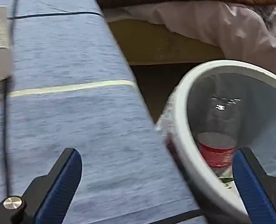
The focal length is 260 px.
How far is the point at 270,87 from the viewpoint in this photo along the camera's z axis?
0.353 metres

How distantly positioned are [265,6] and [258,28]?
102 millimetres

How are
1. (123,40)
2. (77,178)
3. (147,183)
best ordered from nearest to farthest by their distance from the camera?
(77,178) < (147,183) < (123,40)

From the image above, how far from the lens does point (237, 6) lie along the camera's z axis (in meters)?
0.681

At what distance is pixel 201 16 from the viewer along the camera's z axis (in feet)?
2.149

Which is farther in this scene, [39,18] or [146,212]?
[39,18]

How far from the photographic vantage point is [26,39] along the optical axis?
29.5 centimetres

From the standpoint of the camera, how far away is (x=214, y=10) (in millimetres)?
656

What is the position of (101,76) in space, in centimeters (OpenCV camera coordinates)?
(-4.0, -3.9, 27.9)

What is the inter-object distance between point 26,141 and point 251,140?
337mm

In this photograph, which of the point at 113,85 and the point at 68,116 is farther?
the point at 113,85

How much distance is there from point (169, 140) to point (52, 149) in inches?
4.54

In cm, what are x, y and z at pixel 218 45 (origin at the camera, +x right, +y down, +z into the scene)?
(25.0, -20.4, 74.5)

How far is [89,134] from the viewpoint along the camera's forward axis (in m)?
0.228

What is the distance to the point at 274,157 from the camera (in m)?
0.357

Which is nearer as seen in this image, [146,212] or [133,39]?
[146,212]

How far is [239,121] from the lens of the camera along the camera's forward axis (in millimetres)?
337

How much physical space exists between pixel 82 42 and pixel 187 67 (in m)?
0.578

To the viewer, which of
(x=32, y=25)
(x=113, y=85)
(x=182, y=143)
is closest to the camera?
(x=182, y=143)

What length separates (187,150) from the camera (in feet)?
0.755

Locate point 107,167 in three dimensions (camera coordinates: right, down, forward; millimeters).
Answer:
(-26, 47, 211)

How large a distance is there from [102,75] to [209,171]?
15.3 cm

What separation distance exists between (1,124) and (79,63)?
11.5 centimetres
